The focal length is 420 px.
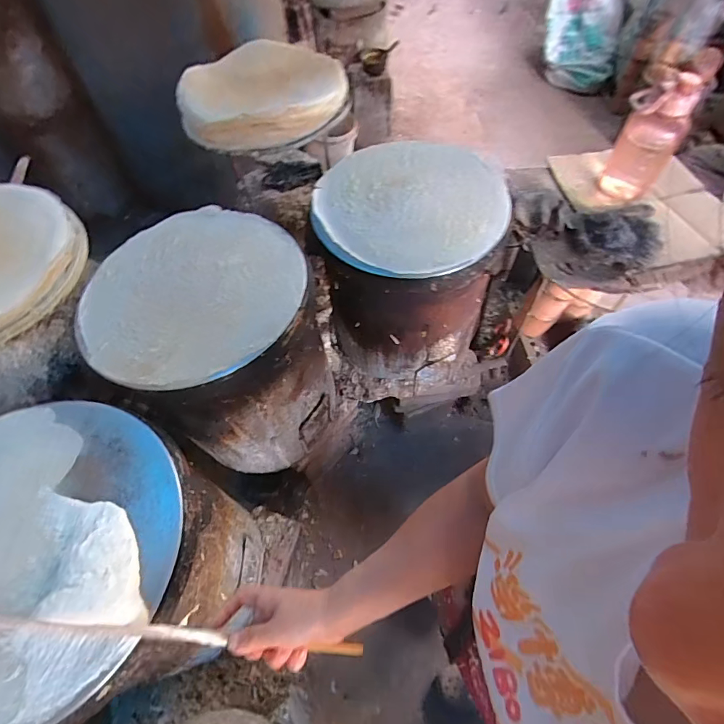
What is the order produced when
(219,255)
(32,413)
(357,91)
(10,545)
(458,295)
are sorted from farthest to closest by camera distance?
(357,91) → (458,295) → (219,255) → (32,413) → (10,545)

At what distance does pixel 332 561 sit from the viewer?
1.27 m

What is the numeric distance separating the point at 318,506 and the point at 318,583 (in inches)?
8.65

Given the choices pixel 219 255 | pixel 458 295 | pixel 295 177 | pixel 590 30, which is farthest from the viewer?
pixel 590 30

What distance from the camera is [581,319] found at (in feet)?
3.88

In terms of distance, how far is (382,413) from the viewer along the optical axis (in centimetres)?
143.9

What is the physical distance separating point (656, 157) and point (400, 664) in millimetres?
1365

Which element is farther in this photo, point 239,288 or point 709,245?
point 709,245

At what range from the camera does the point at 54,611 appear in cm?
44.3

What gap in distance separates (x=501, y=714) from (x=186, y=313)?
2.028ft

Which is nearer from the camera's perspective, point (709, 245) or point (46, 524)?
point (46, 524)

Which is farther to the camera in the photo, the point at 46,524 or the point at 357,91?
the point at 357,91

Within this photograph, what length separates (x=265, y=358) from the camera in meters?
0.64

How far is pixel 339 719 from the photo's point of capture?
108.0cm

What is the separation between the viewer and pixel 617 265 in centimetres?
83.6

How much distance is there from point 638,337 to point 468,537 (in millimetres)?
274

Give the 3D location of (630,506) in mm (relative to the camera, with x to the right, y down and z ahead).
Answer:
(134, 72, 212)

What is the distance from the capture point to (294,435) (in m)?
0.94

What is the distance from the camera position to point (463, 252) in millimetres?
747

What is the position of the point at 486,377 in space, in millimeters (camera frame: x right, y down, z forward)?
(354, 44, 1206)

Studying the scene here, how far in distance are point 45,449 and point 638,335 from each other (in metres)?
0.68

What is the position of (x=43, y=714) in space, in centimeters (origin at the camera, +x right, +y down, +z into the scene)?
(-31.8, 35.2, 42.3)

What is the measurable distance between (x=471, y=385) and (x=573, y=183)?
22.00 inches
